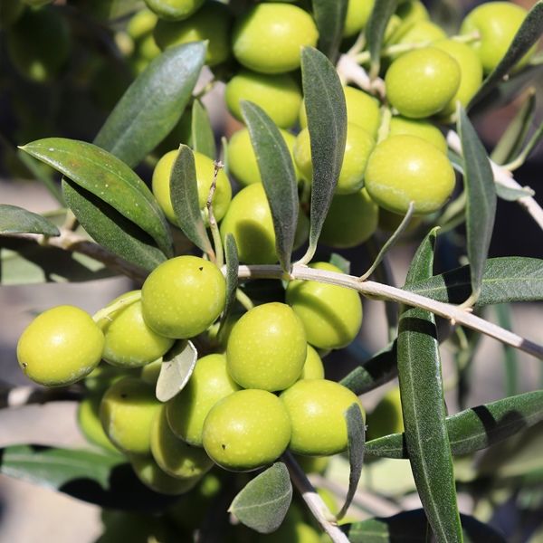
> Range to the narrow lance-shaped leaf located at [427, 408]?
266 millimetres.
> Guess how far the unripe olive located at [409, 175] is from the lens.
275 millimetres.
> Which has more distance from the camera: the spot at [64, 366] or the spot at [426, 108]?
The spot at [426, 108].
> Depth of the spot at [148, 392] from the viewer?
305 millimetres.
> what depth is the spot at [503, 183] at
314 millimetres.
